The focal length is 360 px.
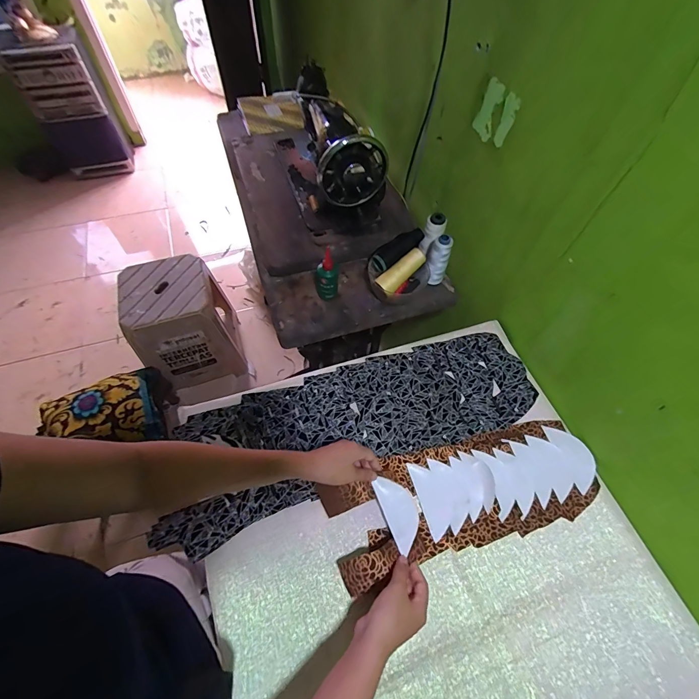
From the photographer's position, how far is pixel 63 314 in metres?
1.598

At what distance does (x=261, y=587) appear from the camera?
48.5 cm

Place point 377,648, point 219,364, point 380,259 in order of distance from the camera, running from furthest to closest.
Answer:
1. point 219,364
2. point 380,259
3. point 377,648

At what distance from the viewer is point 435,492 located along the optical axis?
0.545 m

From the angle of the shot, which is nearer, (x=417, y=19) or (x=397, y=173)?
(x=417, y=19)

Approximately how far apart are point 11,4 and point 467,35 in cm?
216.7

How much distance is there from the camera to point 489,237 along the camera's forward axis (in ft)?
2.331

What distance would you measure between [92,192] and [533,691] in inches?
105.89

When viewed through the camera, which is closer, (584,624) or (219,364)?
(584,624)

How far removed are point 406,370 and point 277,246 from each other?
38.8 centimetres

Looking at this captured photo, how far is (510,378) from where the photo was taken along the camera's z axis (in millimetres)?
647

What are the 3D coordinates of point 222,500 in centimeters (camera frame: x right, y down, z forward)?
(-18.7, 22.0, 52.2)

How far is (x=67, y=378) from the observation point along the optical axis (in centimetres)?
139.3

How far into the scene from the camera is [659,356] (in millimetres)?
439

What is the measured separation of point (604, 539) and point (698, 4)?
62.7 cm

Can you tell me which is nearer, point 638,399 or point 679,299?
point 679,299

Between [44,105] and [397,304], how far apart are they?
7.654 feet

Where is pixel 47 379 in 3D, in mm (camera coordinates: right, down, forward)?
(-1159, 115, 1366)

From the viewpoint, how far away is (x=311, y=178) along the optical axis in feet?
2.978

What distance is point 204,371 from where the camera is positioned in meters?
1.376

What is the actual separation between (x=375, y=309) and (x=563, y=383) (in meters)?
0.363

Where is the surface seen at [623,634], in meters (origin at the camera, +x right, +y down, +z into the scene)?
(0.360, 0.374, 0.468)

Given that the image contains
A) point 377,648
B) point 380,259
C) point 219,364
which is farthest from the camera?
point 219,364
